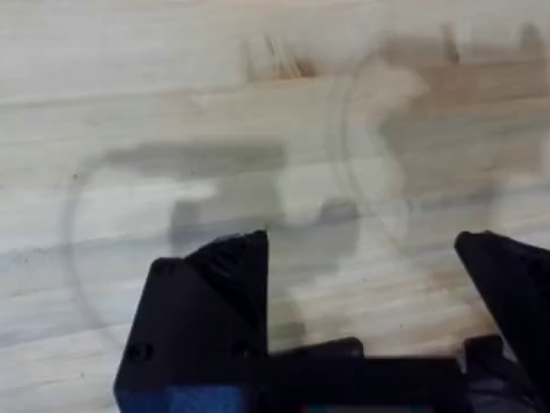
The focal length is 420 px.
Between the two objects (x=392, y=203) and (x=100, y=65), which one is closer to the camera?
(x=100, y=65)

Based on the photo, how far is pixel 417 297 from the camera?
18.79 inches

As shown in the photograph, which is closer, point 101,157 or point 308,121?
point 101,157

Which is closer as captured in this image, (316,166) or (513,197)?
(316,166)

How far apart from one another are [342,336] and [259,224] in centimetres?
15.7

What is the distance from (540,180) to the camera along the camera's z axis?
1.626 ft

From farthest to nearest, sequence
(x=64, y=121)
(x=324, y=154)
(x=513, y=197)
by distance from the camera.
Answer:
(x=513, y=197), (x=324, y=154), (x=64, y=121)

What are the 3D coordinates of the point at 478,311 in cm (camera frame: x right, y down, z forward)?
(23.9, 12.3, 49.4)

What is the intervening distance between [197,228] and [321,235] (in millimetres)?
132

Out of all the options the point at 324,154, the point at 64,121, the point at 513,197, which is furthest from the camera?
the point at 513,197

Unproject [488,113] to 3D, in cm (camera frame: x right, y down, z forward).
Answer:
(24.2, -10.6, 47.7)

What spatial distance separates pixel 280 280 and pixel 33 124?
28.5cm

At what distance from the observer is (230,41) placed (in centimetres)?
41.9

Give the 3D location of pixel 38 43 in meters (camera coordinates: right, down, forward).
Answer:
(-0.221, -0.152, 0.387)

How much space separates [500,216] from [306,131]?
0.823 feet

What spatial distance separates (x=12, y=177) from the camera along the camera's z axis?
38.9cm

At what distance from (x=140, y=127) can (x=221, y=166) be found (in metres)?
0.088

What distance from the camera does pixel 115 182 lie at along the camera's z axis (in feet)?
1.335

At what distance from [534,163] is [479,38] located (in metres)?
0.158

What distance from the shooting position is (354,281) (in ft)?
1.513

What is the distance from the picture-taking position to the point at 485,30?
1.541ft

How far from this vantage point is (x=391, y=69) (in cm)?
45.2

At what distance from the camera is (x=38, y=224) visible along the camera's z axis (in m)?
0.396
